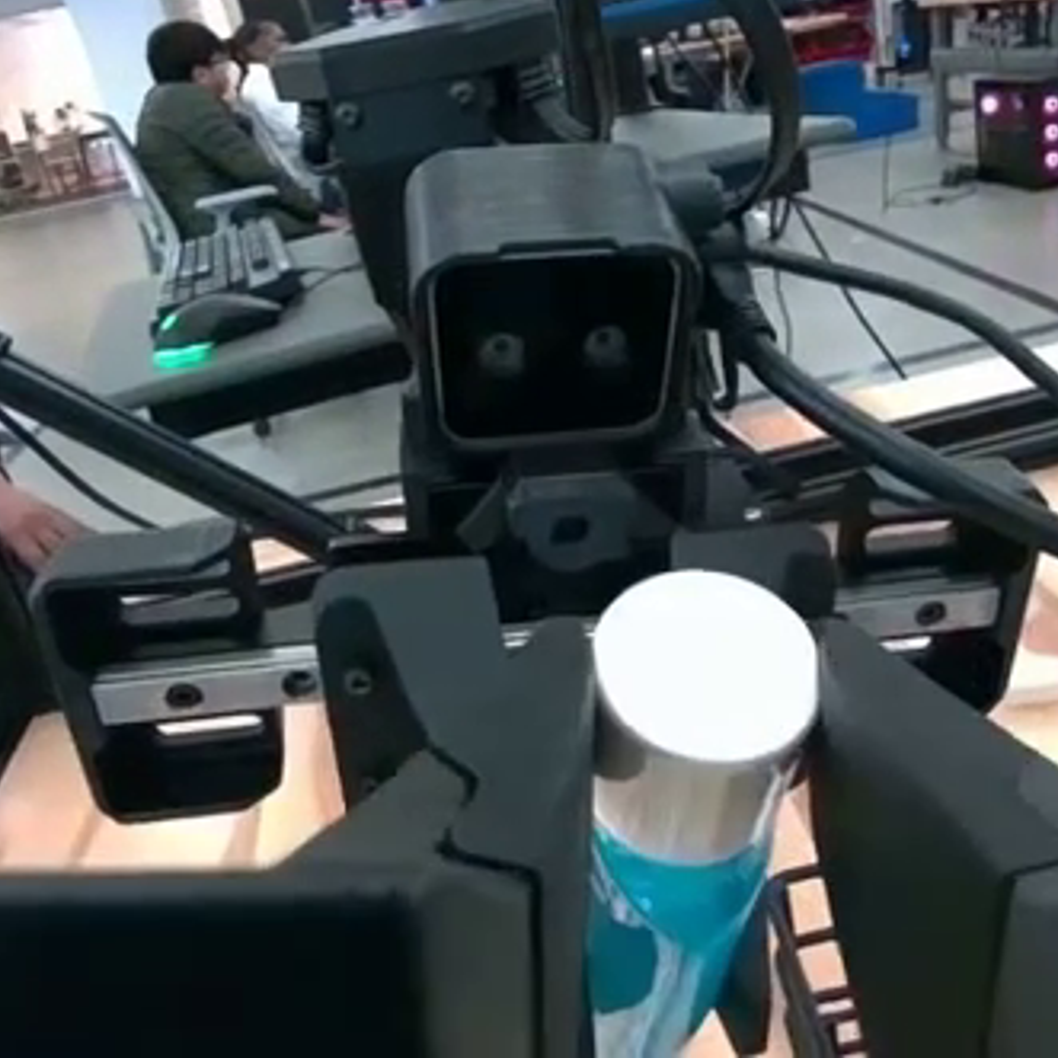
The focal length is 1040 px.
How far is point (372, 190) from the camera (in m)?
0.230
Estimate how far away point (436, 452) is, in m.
0.195
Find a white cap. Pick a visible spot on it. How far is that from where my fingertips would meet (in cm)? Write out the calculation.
Where the fingertips would meet: pixel (700, 663), depth: about 10.9 cm
White cap: pixel (704, 644), depth: about 10.1 cm
Forward = object depth - fingertip depth = 10.1 - 10.9 = -0.8 cm
Right of the fingertips: about 0.0 cm
Down from the fingertips: about -0.3 cm
Total distance = sqrt(forward^2 + right^2 + down^2) = sqrt((-0.8)^2 + 0.0^2 + (-0.3)^2) = 0.9 cm
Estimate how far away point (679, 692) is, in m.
0.098
